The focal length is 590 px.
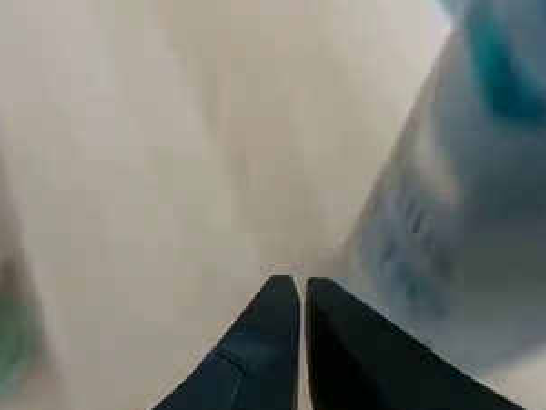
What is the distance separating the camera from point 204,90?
0.236 metres

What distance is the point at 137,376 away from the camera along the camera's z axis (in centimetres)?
18.8

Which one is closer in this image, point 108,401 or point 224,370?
point 224,370

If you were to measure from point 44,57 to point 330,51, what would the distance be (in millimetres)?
117

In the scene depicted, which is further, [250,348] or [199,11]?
[199,11]

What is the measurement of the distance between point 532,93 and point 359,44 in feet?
0.551

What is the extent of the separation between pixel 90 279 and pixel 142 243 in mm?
22

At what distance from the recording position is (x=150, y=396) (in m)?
0.186

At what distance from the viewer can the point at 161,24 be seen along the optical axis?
0.815 feet

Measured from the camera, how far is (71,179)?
8.48 inches

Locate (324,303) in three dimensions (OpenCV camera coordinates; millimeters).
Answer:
(8, 15, 93)

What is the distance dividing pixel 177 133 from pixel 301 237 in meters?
0.063

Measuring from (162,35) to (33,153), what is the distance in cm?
7.3

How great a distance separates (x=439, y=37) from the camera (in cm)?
25.5

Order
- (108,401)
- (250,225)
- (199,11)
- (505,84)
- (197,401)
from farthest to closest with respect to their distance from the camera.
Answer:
(199,11)
(250,225)
(108,401)
(505,84)
(197,401)

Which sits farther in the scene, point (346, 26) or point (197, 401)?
point (346, 26)

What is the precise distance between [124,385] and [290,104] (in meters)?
0.121

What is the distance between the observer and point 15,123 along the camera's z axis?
0.224 metres

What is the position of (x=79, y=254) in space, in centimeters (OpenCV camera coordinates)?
(-6.8, 1.7, 20.4)

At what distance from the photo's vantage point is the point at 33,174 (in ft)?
0.707

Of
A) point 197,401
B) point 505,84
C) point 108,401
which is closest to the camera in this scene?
point 197,401

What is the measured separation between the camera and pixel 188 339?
0.636 feet

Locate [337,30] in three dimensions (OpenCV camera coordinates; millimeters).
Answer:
(27, -75, 253)
